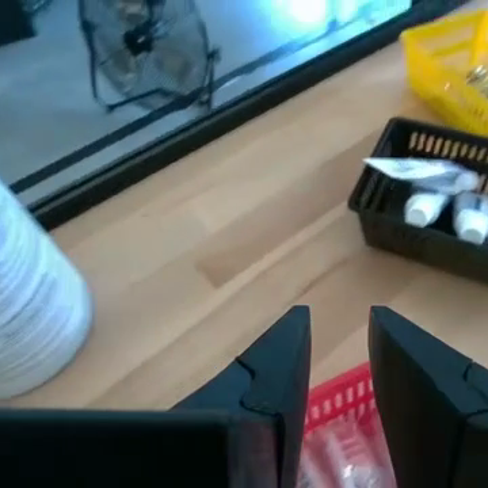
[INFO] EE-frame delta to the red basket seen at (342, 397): right 14 millimetres / down 102 millimetres / forward 100 millimetres
